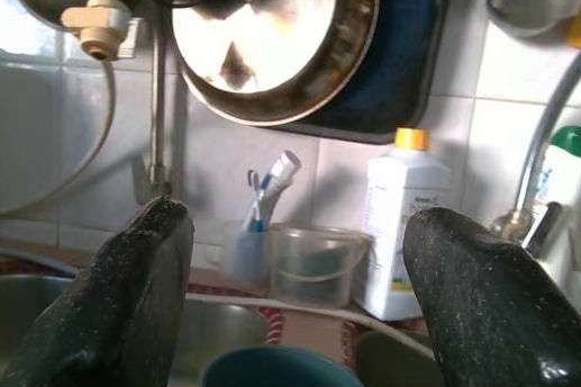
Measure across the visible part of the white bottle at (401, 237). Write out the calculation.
Physical span ~ 22.8 cm
Edge pixels: (393, 319), (414, 129)
Apparent span = sqrt((414 - 393)**2 + (319 - 129)**2) = 191 px
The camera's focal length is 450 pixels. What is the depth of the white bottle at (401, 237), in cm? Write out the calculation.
Depth = focal length * physical span / apparent span = 450 * 22.8 / 191 = 53.7 cm
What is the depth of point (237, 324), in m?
0.56
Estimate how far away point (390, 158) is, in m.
0.54
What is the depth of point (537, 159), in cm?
54.4
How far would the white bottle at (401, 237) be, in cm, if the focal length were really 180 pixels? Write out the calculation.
Depth = focal length * physical span / apparent span = 180 * 22.8 / 191 = 21.5 cm
